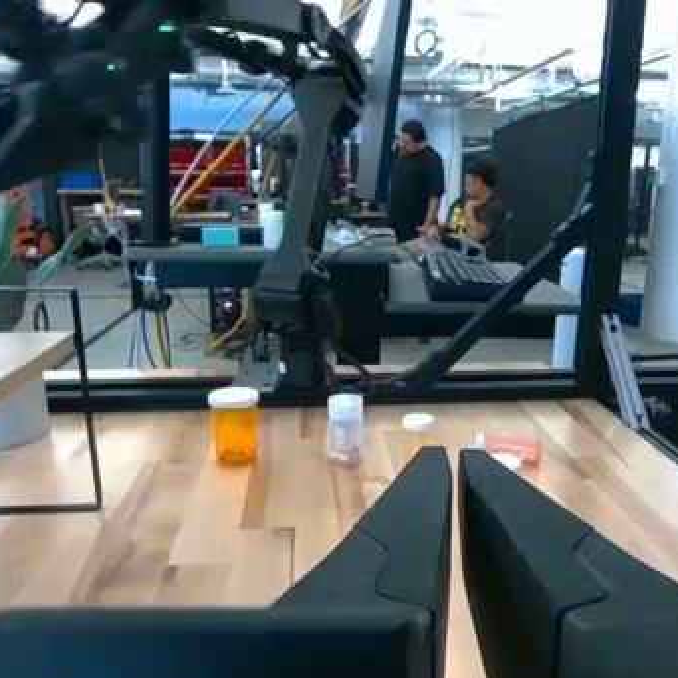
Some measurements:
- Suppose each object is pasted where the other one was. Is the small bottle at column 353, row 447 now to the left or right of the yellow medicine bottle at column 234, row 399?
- Left
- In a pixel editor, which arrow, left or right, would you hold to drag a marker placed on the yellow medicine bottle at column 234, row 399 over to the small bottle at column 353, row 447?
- Right
